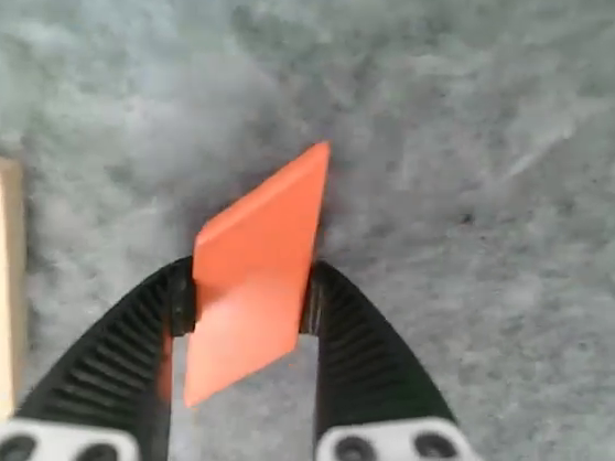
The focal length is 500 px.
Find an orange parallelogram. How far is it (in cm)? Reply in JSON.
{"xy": [254, 250], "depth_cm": 10.9}
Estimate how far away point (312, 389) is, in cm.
13.8
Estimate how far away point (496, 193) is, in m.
0.11
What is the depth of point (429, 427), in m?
0.08
